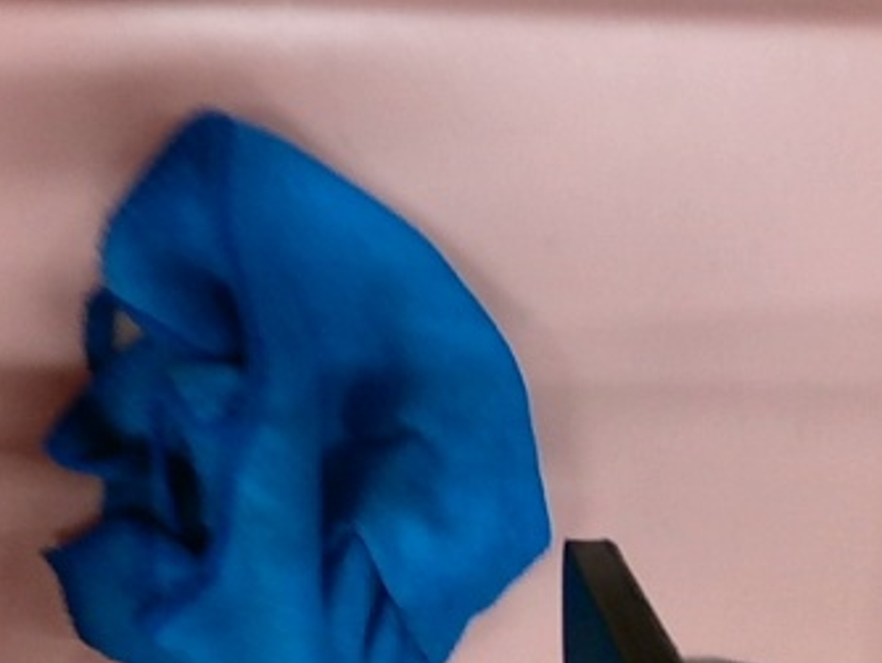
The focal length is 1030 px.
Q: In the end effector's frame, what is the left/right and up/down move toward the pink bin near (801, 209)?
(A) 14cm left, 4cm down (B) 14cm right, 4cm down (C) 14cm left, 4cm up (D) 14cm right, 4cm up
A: (D)
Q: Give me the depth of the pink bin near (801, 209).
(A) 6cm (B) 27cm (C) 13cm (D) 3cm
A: (B)
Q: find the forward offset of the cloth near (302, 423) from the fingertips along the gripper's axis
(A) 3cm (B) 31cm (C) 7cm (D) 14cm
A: (C)
